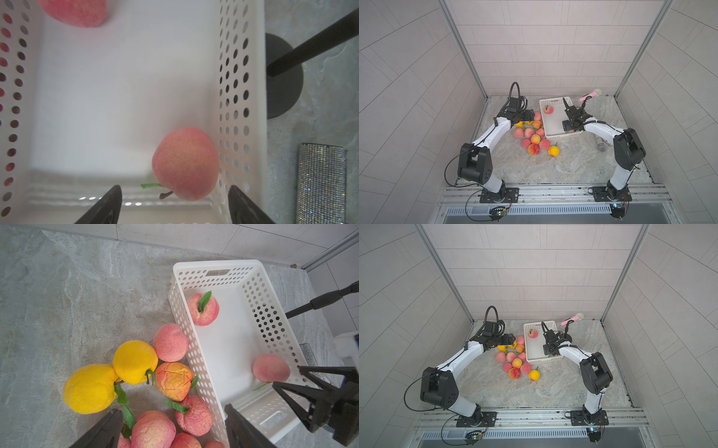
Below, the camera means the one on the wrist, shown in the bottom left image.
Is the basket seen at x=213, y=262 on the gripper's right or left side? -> right
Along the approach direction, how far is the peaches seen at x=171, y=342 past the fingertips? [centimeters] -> 12.5 cm
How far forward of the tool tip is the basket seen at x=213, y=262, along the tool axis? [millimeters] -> 238 mm
